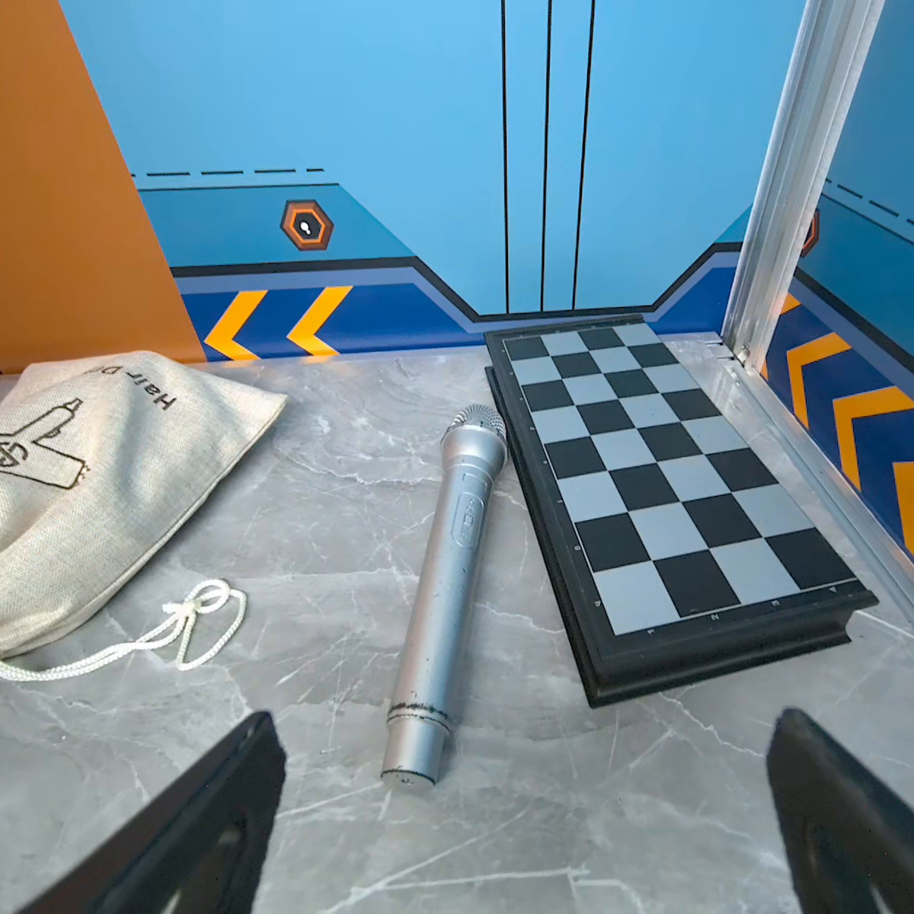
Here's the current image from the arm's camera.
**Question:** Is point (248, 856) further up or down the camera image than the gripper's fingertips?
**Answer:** down

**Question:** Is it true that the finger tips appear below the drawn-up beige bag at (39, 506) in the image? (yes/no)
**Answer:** yes

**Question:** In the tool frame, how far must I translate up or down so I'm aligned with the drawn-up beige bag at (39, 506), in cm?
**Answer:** 7.0 cm down

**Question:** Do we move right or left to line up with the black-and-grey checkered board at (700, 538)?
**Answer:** right

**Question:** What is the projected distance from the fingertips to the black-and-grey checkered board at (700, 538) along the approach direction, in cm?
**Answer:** 18.5 cm

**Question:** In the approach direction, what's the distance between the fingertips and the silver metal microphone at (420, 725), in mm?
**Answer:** 94 mm

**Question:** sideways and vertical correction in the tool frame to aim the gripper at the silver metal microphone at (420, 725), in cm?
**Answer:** 4.9 cm to the left, 12.5 cm down

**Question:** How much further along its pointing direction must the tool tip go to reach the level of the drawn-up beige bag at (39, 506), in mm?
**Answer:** 180 mm

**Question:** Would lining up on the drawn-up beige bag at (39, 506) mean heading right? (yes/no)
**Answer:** no

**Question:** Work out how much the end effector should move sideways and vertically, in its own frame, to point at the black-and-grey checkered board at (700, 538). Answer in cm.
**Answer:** 10.2 cm to the right, 9.2 cm down

